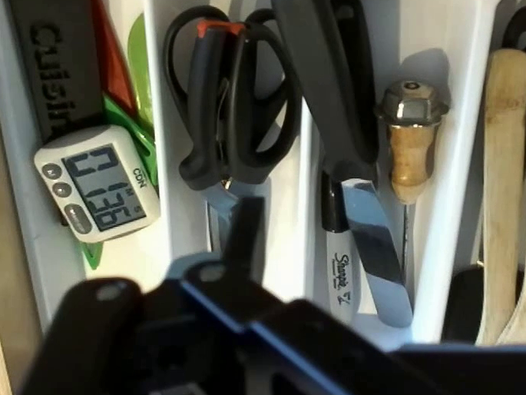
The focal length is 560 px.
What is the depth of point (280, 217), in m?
0.40
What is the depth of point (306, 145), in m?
0.34
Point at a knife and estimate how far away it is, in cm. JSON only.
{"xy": [309, 71], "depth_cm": 30.2}
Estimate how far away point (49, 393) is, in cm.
8.2
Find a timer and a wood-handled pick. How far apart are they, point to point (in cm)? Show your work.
Timer: at (98, 180), depth ≈ 37.7 cm
Wood-handled pick: at (412, 147), depth ≈ 35.0 cm
Difference across the image ≈ 20.6 cm
Depth difference = 37.7 - 35.0 = 2.7 cm
Straight-line distance = √(difference across the image² + depth difference²) = √(20.6² + 2.7²) = 20.8 cm
